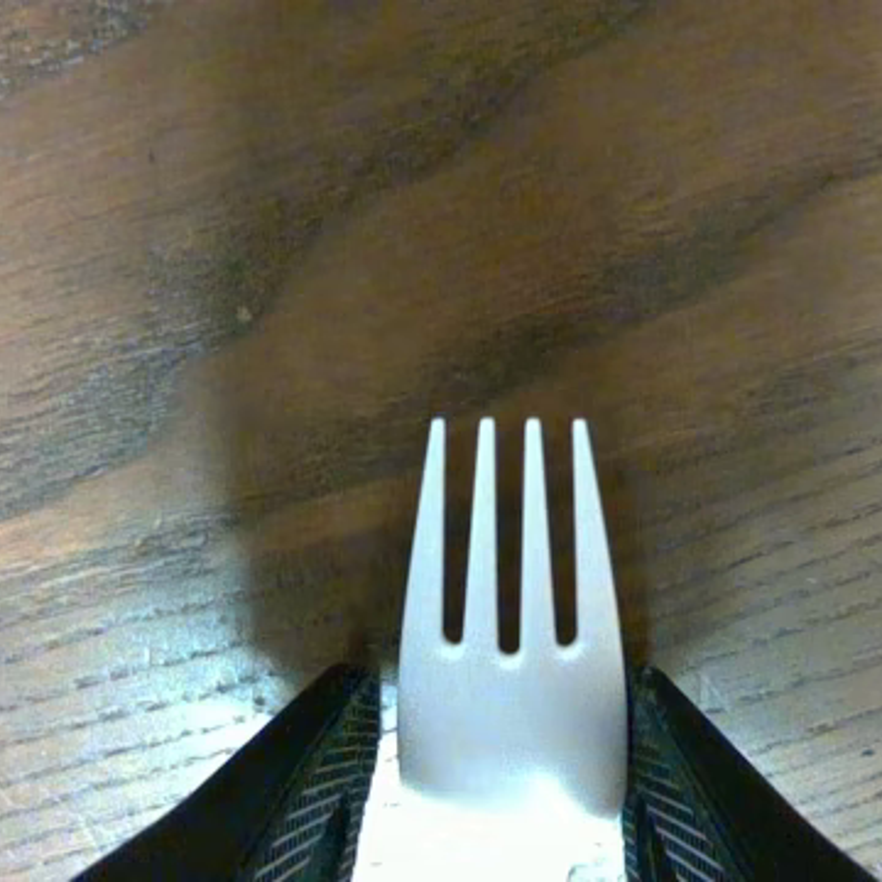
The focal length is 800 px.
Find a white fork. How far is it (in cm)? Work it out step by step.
Position in the image: (513, 733)
Edge pixels: (400, 649), (621, 649)
Size in the image = 621 − 400 = 221 px
True size ≈ 2.5 cm
Distance from the camera = focal length × true size ÷ size in the image = 800 × 2.5 ÷ 221 = 9.0 cm
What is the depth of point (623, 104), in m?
0.080
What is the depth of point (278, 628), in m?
0.096
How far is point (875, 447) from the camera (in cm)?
8.9
